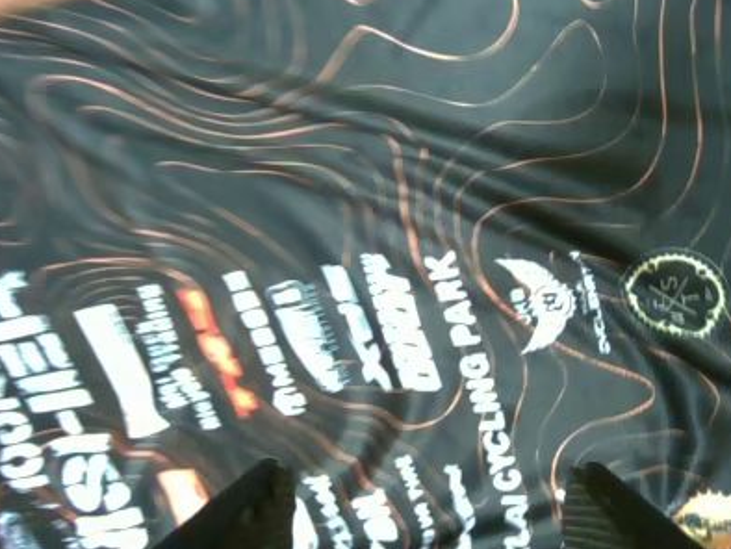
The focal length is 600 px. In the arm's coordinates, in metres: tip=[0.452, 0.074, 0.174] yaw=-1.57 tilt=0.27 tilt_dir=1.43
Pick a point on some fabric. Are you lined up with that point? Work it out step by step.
Fabric: at (438, 219)
Where the gripper would land: (540, 201)
Offset right in the image ≈ -0.045 m
Offset up in the image ≈ -0.012 m
Image right, in the arm's axes = (cos(yaw), sin(yaw)) = (cos(-1.57), sin(-1.57)) = (0.001, -1.000)
Image up, in the arm's axes = (-sin(yaw), cos(yaw)) = (1.000, 0.001)
Move = offset right × image right + offset up × image up = -0.045 × (0.001, -1.000) + (-0.012) × (1.000, 0.001) = (-0.012, 0.045) m
New position = tip + move = (0.452, 0.074) + (-0.012, 0.045) = (0.440, 0.119) m
Distance to move = √((-0.012)² + 0.045²) = 0.047 m
Lined up (within 0.02 m)? 0.047 ≥ 0.02, so no
